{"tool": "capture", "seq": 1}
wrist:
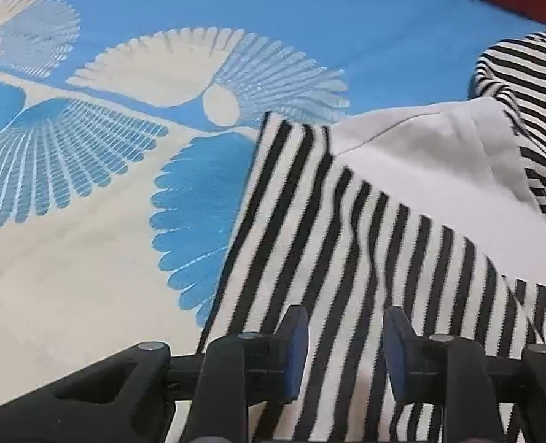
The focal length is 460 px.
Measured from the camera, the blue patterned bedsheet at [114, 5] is fifty centimetres away.
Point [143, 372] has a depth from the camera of nine centimetres.
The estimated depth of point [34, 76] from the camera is forty centimetres.
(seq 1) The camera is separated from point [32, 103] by thirty-eight centimetres.
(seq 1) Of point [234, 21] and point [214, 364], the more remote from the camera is point [234, 21].
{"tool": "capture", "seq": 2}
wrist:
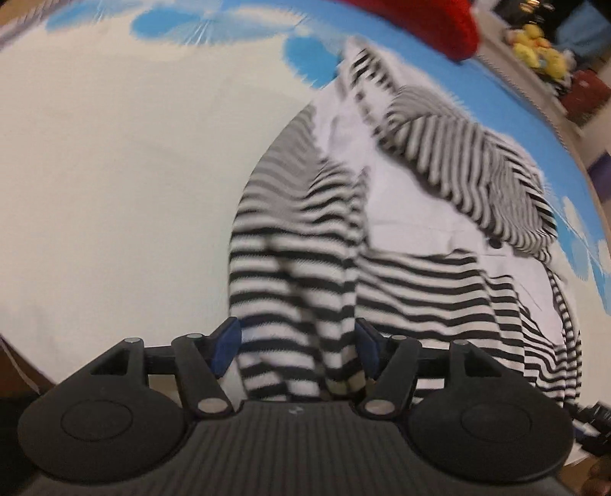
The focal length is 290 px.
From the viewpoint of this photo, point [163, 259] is twenty centimetres away.
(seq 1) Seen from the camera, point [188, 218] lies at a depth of thirty-one centimetres.
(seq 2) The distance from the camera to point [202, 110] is twenty-seven centimetres.
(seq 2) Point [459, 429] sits five centimetres from the camera.
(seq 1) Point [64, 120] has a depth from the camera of thirty-seven centimetres.
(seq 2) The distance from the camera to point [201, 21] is thirty-seven centimetres.
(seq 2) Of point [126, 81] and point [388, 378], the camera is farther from point [126, 81].
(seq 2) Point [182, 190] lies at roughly twenty-three centimetres from the camera.
